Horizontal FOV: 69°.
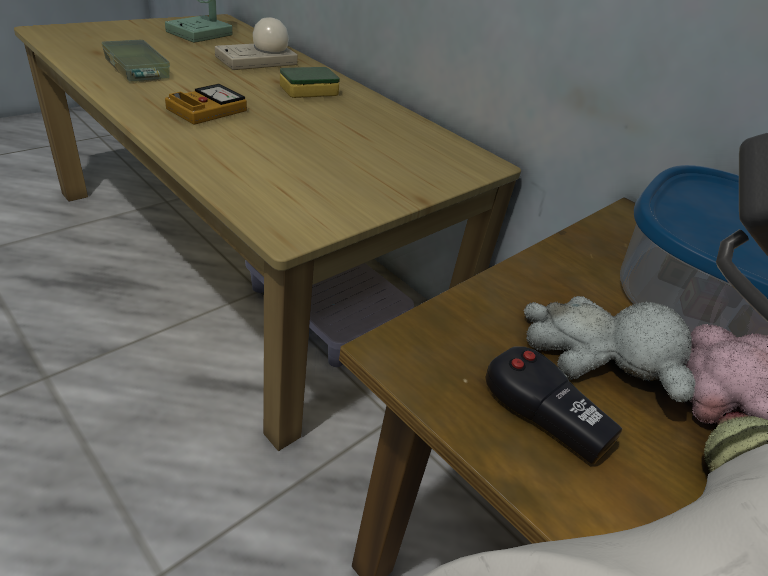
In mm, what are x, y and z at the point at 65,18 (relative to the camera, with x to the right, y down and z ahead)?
(-877, -742, 1529)

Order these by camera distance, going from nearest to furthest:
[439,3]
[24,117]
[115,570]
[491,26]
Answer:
[115,570], [491,26], [439,3], [24,117]

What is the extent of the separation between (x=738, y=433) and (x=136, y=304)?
0.977 meters

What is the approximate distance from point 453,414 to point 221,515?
474mm

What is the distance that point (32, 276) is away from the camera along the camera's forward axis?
107.2cm

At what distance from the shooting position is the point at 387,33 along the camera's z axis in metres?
1.007

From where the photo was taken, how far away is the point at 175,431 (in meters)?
0.850

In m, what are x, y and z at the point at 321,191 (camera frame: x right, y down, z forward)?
(-0.084, -0.129, 0.742)

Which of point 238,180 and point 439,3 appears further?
point 439,3

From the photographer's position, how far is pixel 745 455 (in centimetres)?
8.7

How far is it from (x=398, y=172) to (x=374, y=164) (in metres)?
0.039

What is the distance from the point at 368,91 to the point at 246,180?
1.405 feet

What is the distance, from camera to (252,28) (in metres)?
1.278

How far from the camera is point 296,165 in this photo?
789mm

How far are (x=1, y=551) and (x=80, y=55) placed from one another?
81.3 cm

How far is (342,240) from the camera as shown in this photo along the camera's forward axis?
664mm

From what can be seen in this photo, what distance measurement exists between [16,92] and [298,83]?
3.485 ft

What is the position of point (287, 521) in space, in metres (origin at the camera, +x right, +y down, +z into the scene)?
(-0.133, 0.322, 0.764)

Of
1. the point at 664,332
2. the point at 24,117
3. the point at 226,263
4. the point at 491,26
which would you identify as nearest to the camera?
the point at 664,332

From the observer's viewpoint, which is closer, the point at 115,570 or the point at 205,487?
the point at 115,570

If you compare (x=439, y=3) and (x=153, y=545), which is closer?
(x=153, y=545)

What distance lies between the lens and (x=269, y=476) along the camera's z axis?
81.3 centimetres

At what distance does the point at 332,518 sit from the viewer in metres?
0.777
